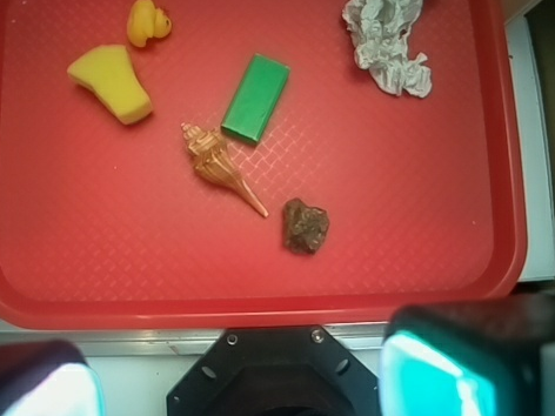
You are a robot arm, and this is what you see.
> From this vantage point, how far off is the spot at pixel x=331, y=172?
around 0.279m
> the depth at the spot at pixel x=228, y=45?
around 0.283m
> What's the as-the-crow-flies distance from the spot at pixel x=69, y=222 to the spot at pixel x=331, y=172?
around 0.188m
